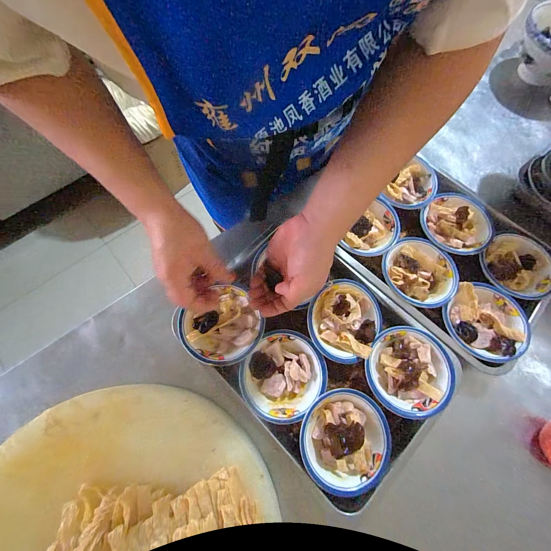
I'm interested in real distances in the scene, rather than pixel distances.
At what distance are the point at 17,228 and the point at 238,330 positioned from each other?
4.294 ft

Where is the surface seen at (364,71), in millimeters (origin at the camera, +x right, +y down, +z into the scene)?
(84, -193, 252)

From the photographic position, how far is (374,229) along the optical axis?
1.541 feet

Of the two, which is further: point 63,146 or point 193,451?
point 193,451

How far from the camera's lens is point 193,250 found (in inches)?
12.72

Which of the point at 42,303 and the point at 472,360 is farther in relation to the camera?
the point at 42,303

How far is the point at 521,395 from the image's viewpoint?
0.436 meters

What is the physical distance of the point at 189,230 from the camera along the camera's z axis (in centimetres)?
32.4

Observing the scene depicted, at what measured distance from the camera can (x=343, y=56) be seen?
0.245 meters

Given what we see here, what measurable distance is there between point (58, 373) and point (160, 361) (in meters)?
0.161

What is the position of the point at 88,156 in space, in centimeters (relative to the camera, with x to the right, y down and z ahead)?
(-21.3, -13.6, 30.2)

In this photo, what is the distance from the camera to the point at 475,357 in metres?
0.416

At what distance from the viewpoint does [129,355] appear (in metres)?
0.437

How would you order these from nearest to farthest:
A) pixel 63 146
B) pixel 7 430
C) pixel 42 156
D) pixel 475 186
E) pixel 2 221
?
1. pixel 63 146
2. pixel 7 430
3. pixel 475 186
4. pixel 2 221
5. pixel 42 156

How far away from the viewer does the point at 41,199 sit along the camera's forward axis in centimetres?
122.3

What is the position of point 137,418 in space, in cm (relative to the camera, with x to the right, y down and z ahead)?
(-18.9, 19.6, 36.3)

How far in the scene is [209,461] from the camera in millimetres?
337

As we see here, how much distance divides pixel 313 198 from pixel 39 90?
31.0cm

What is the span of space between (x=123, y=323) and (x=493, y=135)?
0.873 metres

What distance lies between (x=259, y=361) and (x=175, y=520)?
20.4 cm

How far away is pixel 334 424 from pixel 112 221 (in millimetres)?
1512

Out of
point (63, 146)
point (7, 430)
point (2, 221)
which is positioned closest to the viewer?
point (63, 146)

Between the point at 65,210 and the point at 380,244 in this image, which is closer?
the point at 380,244
